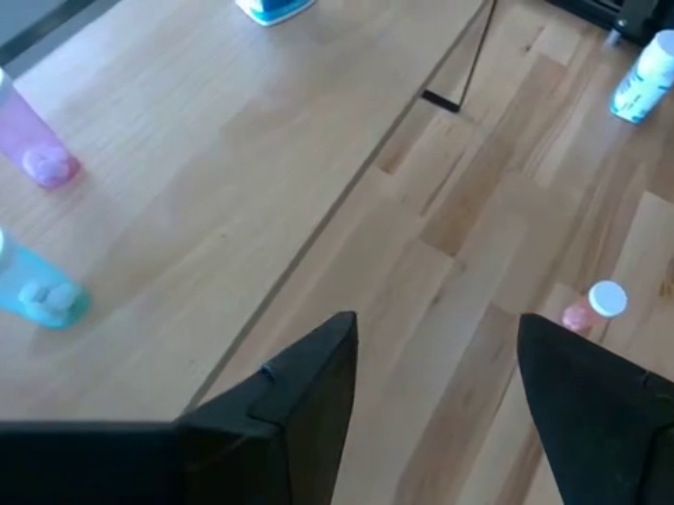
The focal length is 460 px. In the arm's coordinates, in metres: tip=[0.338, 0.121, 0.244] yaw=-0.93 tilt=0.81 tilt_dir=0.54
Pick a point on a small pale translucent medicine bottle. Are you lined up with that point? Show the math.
Small pale translucent medicine bottle: pixel (0, 272)
Where the gripper would land if it went straight down: (384, 434)
Error right in the image: about -0.148 m
Error up in the image: about 0.033 m
Image right, in the arm's axes = (cos(yaw), sin(yaw)) = (cos(-0.93), sin(-0.93)) = (0.598, -0.802)
Image up, in the arm's axes = (-sin(yaw), cos(yaw)) = (0.802, 0.598)
Move = error right * image right + error up * image up = -0.148 * (0.598, -0.802) + 0.033 * (0.802, 0.598) = (-0.062, 0.138) m
Target = tip + move = (0.338, 0.121) + (-0.062, 0.138) = (0.276, 0.259) m
Length of the move = sqrt((-0.062)^2 + 0.138^2) = 0.151 m
Lined up (within 0.02 m)? 0.151 >= 0.02, so no
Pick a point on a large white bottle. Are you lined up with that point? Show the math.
Large white bottle: pixel (669, 54)
Where the gripper would land if it went straight down: (384, 434)
Error right in the image: about 0.256 m
Error up in the image: about 0.327 m
Image right, in the arm's axes = (cos(yaw), sin(yaw)) = (cos(-0.93), sin(-0.93)) = (0.598, -0.802)
Image up, in the arm's axes = (-sin(yaw), cos(yaw)) = (0.802, 0.598)
Move = error right * image right + error up * image up = 0.256 * (0.598, -0.802) + 0.327 * (0.802, 0.598) = (0.415, -0.010) m
Target = tip + move = (0.338, 0.121) + (0.415, -0.010) = (0.753, 0.111) m
Length of the move = sqrt(0.415^2 + (-0.010)^2) = 0.415 m
Lined up (within 0.02 m)? 0.415 >= 0.02, so no
